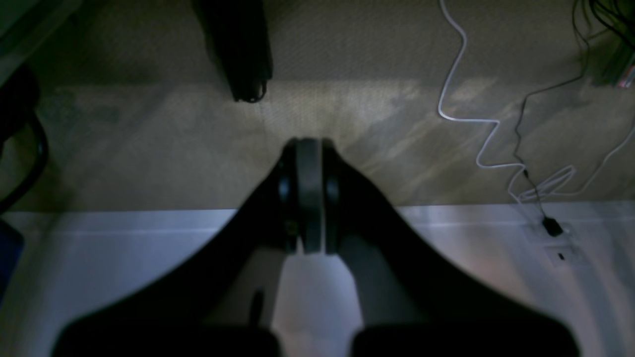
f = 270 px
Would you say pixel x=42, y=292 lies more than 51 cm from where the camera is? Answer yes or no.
Yes
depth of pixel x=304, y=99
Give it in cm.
77.5
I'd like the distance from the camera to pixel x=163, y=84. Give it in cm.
71.5
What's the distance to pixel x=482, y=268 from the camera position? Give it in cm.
115.1
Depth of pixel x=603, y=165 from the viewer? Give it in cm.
109.3
